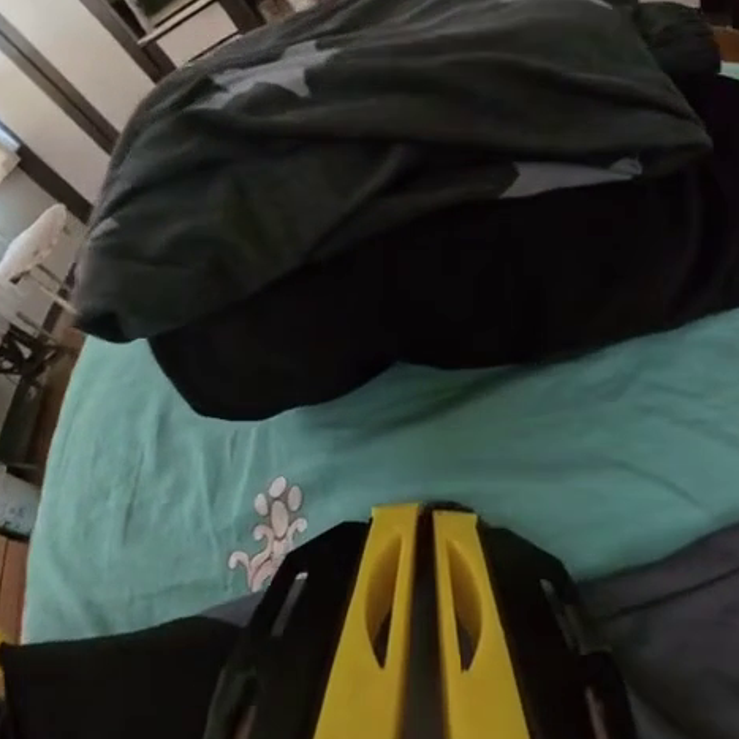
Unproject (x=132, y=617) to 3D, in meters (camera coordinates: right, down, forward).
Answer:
(-0.178, 0.162, 0.261)

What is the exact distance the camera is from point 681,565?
15.3cm

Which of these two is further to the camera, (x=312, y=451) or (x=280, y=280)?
(x=312, y=451)

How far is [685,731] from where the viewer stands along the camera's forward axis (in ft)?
0.36

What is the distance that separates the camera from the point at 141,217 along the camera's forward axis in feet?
0.60

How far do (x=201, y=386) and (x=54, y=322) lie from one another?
3151mm

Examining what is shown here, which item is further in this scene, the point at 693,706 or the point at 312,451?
the point at 312,451

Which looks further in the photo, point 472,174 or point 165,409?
point 165,409

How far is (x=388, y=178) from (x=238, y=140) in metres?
0.06

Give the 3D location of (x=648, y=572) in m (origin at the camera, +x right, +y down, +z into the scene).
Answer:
(0.125, 0.082, 0.158)

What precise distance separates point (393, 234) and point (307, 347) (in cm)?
7.2

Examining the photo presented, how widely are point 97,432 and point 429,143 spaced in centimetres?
40.2

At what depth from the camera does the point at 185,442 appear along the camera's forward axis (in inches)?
13.23

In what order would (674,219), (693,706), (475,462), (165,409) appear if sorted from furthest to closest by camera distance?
(165,409)
(475,462)
(674,219)
(693,706)

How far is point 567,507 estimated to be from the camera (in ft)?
0.63

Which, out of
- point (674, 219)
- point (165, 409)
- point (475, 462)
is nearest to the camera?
point (674, 219)

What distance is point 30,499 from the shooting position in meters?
1.42

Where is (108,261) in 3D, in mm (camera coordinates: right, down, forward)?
(-114, -54, 184)

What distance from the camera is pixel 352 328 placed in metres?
0.22

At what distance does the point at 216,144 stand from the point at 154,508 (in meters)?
0.26

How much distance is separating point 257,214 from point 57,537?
36.9 cm

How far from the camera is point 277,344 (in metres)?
0.22

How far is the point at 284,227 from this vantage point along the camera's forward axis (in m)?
0.18
